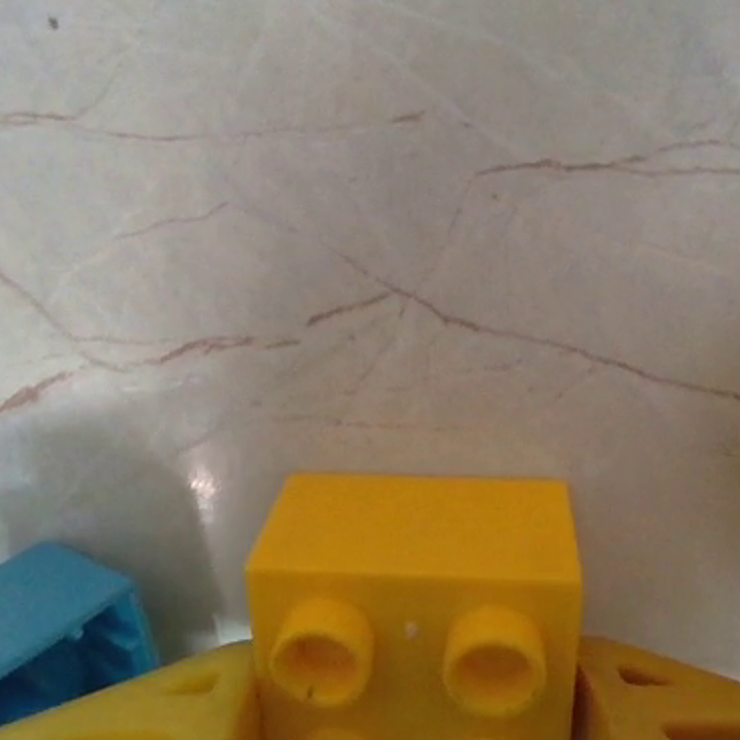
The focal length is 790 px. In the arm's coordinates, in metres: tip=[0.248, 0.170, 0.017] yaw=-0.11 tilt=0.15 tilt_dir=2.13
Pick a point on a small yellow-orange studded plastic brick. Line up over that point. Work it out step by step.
Small yellow-orange studded plastic brick: at (415, 553)
Going straight down, the gripper lands at: (417, 684)
Gap right in the image ~ 0.001 m
Gap up in the image ~ 0.024 m
Image right, in the arm's axes = (cos(yaw), sin(yaw)) = (cos(-0.11), sin(-0.11)) = (0.994, -0.110)
Image up, in the arm's axes = (-sin(yaw), cos(yaw)) = (0.110, 0.994)
Move = gap right * image right + gap up * image up = 0.001 * (0.994, -0.110) + 0.024 * (0.110, 0.994) = (0.004, 0.024) m
Target = tip + move = (0.248, 0.170) + (0.004, 0.024) = (0.252, 0.194) m
Length of the move = sqrt(0.004**2 + 0.024**2) = 0.024 m
Lined up before moving (within 0.02 m)? 0.024 >= 0.02, so no
